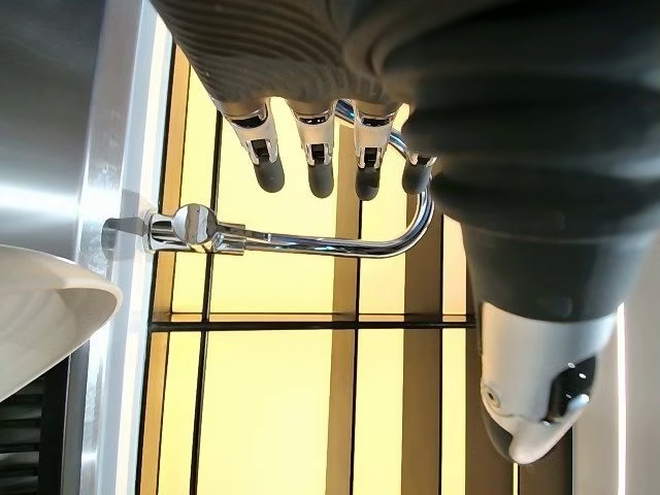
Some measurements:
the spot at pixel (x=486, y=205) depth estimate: 6.2cm
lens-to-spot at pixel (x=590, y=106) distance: 4.6cm
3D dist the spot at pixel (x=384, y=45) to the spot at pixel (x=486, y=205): 3.3cm
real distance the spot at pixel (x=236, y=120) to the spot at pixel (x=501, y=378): 11.7cm
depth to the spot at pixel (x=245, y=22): 6.4cm
